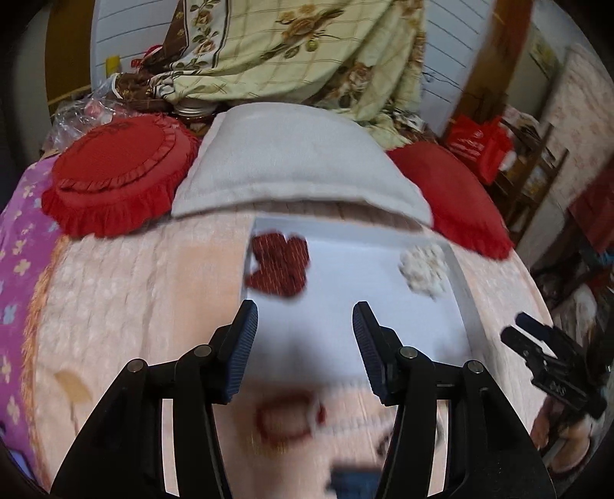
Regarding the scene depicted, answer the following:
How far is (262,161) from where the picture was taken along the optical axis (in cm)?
32.1

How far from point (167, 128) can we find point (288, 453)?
0.504m

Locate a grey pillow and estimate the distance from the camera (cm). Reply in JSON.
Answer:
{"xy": [292, 161], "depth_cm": 32.4}

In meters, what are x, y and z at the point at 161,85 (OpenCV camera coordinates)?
(-0.433, -0.503, 0.490)

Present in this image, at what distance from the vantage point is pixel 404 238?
0.361 meters

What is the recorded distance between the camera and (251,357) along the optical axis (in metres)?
0.225

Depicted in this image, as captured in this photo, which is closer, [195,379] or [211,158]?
[195,379]

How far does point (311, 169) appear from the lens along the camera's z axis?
1.073 ft

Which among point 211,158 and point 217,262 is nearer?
point 217,262

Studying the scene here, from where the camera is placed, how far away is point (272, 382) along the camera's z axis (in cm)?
21.2

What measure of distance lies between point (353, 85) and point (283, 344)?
83.3 centimetres

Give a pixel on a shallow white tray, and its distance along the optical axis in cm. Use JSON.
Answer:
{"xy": [345, 326], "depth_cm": 27.0}

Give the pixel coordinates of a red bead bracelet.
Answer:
[287,418]

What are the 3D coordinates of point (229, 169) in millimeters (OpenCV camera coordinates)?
(-107, -118, 314)

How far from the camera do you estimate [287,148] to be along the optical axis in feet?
1.077

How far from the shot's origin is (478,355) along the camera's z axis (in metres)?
0.258

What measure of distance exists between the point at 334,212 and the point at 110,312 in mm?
374

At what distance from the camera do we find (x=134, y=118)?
0.347 m

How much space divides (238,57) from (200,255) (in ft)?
2.285
